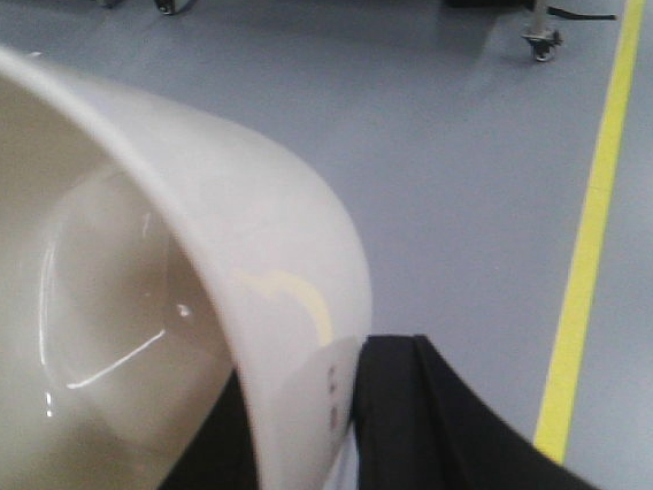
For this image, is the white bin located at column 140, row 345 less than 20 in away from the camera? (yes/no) Yes.
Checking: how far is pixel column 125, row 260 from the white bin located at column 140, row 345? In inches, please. 1.1 in.
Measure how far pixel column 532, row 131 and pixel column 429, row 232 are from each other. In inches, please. 17.7 in.
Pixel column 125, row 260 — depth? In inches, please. 7.1 in.
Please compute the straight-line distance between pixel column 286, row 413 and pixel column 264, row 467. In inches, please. 0.4 in.
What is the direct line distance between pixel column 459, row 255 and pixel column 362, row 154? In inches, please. 16.3 in.
